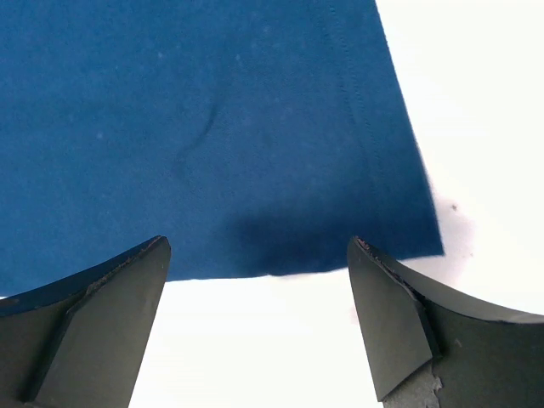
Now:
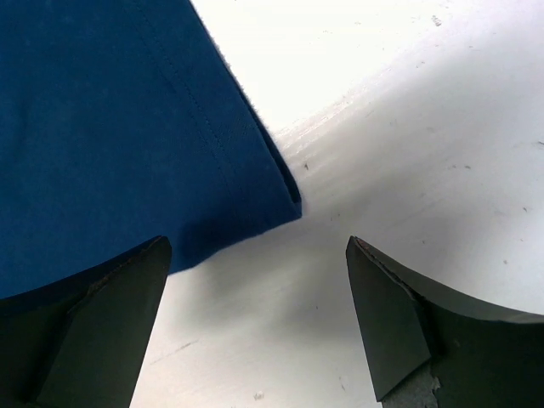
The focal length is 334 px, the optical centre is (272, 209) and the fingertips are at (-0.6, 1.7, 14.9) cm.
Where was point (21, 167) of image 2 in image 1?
[196, 155]
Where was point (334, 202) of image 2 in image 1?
[471, 244]
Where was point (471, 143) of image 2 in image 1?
out of view
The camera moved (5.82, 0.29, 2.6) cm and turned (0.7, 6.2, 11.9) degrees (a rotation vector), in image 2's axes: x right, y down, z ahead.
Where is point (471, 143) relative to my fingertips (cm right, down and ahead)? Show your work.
In image 1: out of view, so can't triangulate
Estimated depth ~ 13.5 cm
Right of the camera = (x - centre x) * depth / focal length = (471 - 272) * 13.5 / 334 = 8.0 cm
Down from the camera = (y - centre y) * depth / focal length = (143 - 209) * 13.5 / 334 = -2.7 cm
From the fingertips = (right, down, depth) - fingertips = (8.0, -2.7, 13.5) - (-0.6, 1.7, 14.9) = (8.6, -4.4, -1.4) cm
Between the fingers? no
